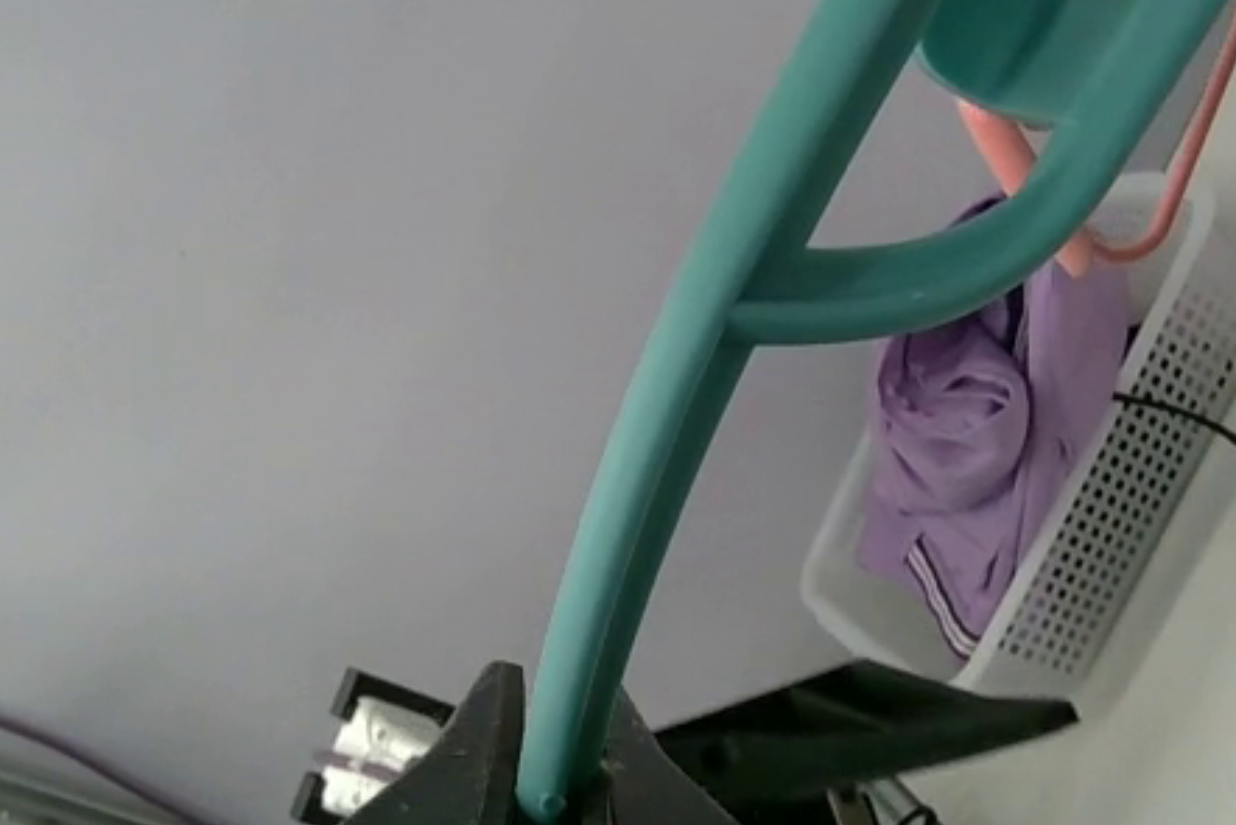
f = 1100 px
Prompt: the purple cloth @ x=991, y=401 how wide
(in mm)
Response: 125 mm

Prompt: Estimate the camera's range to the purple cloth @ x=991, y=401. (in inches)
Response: 23.8 in

